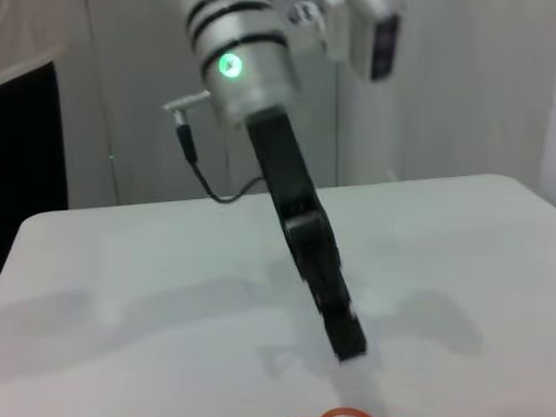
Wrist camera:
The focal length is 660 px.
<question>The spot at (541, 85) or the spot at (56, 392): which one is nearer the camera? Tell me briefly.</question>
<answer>The closer one is the spot at (56, 392).</answer>
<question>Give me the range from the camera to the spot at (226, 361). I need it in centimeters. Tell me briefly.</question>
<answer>I'd estimate 51.7 cm.</answer>
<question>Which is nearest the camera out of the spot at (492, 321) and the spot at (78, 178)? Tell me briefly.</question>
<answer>The spot at (492, 321) is closest.</answer>
